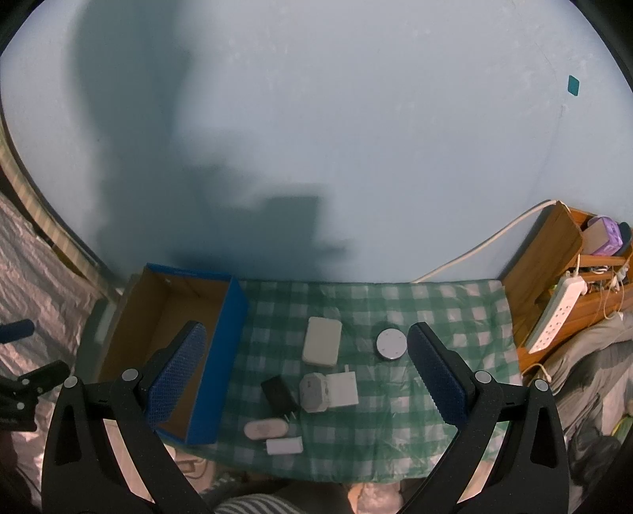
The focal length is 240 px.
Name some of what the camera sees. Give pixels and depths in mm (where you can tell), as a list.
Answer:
- white power strip (558, 312)
- round grey-topped puck (391, 344): 395 mm
- white rounded case (323, 347): 407 mm
- small white plug (285, 446): 287 mm
- black charger (279, 395): 346 mm
- green checked cloth (435, 316): 439 mm

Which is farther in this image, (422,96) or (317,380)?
(317,380)

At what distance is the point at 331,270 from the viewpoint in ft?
1.59

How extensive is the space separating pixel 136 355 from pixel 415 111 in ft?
2.11

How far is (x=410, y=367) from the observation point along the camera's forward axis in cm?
38.6

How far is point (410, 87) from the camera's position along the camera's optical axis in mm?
209

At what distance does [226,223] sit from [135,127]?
9.23 inches

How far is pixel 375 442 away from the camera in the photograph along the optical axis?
30.9cm

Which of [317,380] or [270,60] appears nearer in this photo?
[270,60]

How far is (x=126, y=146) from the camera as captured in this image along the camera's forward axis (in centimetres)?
28.2

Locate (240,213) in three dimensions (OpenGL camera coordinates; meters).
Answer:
(-0.109, 0.076, -0.389)

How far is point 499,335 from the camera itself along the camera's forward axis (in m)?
0.38

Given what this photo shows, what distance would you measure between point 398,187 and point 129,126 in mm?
417

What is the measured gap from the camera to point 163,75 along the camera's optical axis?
0.20 meters

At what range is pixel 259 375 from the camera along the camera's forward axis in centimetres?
40.4

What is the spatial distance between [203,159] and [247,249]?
198 mm

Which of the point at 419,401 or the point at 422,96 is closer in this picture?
the point at 422,96

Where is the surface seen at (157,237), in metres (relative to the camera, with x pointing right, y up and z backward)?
(-0.321, 0.047, -0.454)
